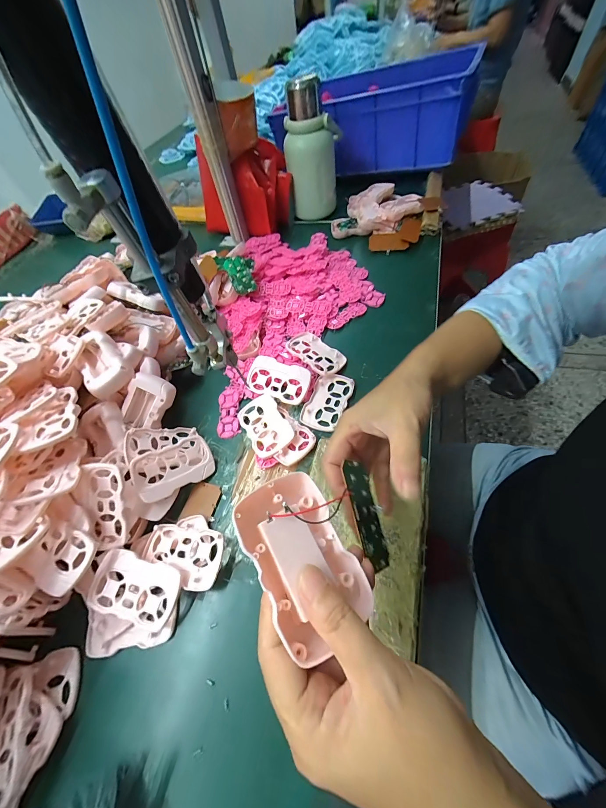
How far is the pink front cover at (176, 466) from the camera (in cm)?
34.7
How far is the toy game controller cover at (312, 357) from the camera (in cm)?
43.8
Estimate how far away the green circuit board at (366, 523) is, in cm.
20.6
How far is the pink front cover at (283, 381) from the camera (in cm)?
41.1
